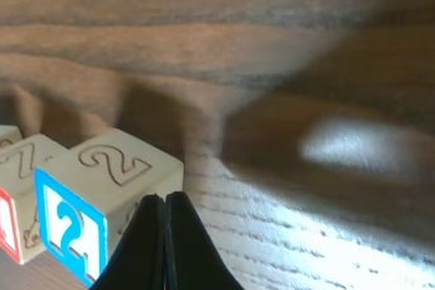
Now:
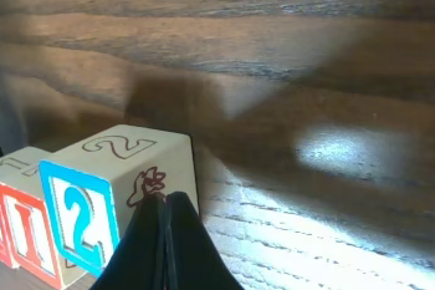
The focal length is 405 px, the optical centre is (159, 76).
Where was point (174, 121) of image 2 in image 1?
[124, 118]
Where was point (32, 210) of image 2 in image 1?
[4, 202]
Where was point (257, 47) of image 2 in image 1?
[180, 51]
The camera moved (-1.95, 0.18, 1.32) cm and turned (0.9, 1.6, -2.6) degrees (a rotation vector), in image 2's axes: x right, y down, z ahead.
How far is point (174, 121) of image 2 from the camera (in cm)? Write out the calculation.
Same point in image 1: (124, 118)
Lens distortion: small
With the camera's turn undone = (124, 118) rotated by (-0.9, -1.6, 2.6) degrees = (110, 123)
Disparity in x = 110 - 174 = -64 px
Pixels from centre = 110 - 159 = -49 px
Depth = (focal length * move right - pixels from centre * move ahead) / disparity = (405 * (-1.95) - (-49) * 1.32) / (-64) = (-789.75 - (-64.68)) / (-64) = -725.07 / (-64) = 11.3 cm
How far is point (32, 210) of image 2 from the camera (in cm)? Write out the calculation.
Same point in image 1: (4, 202)
Lens distortion: small
With the camera's turn undone = (4, 202) rotated by (-0.9, -1.6, 2.6) degrees = (-16, 203)
Disparity in x = -16 - 32 = -48 px
Pixels from centre = -16 - 159 = -175 px
Depth = (focal length * move right - pixels from centre * move ahead) / disparity = (405 * (-1.95) - (-175) * 1.32) / (-48) = (-789.75 - (-231)) / (-48) = -558.75 / (-48) = 11.6 cm
